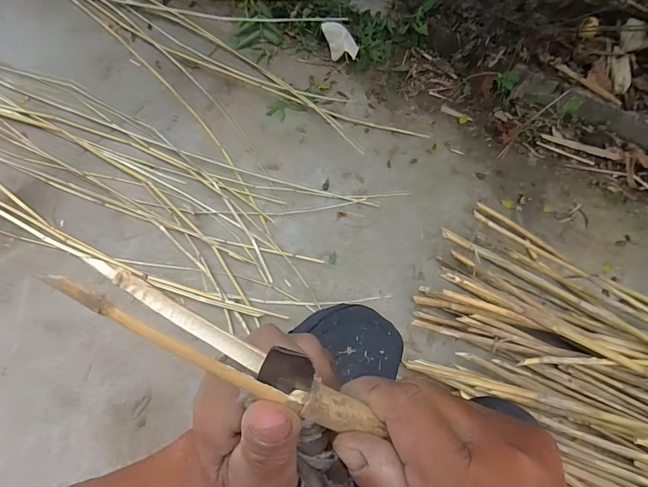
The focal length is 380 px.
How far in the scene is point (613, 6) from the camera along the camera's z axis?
125.0 centimetres

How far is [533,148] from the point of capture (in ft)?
3.966

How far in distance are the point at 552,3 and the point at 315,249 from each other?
1289 mm

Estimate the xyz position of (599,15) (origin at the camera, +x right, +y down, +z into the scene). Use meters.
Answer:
(0.928, -0.765, 1.270)

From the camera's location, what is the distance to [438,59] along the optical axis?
1.347 m

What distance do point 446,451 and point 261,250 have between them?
2.800 feet

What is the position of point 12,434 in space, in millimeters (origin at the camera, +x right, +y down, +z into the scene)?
(-641, 393, 778)

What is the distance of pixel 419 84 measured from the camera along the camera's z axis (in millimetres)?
1304

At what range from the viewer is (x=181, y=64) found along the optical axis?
4.156ft

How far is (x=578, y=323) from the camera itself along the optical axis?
36.46 inches

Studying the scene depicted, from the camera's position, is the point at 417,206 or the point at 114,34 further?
the point at 114,34

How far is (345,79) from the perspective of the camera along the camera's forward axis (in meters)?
1.290

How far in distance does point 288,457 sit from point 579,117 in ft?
4.860

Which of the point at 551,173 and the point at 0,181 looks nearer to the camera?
the point at 0,181

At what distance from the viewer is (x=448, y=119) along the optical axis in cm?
123.9

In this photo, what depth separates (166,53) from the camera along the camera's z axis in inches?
50.55

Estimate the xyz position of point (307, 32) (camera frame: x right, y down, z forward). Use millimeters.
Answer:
(-58, -759, 1359)

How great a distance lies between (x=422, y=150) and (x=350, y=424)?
111.4 cm

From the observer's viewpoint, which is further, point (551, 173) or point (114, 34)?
point (114, 34)

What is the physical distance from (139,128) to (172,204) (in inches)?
12.20

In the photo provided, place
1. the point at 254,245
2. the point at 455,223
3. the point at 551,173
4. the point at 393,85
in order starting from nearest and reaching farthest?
the point at 254,245
the point at 455,223
the point at 551,173
the point at 393,85

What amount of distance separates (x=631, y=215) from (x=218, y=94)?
131.3 centimetres

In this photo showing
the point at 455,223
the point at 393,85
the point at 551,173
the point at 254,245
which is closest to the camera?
the point at 254,245
